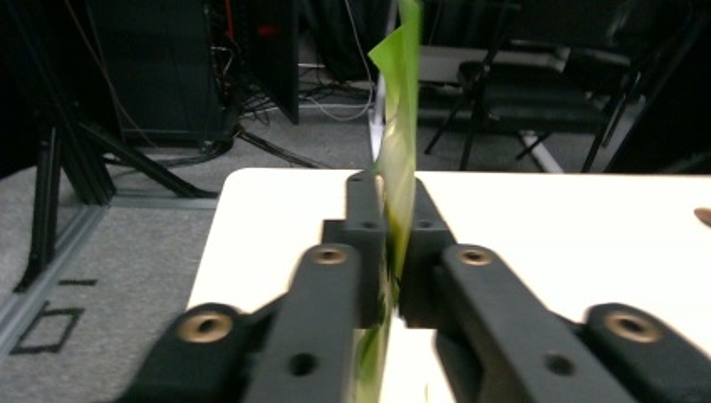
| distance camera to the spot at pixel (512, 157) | 158 cm. |
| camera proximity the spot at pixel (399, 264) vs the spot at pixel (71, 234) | The spot at pixel (399, 264). |
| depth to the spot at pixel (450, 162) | 150 cm. |
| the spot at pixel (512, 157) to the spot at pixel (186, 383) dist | 170 cm. |
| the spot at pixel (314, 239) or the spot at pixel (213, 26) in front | The spot at pixel (314, 239). |
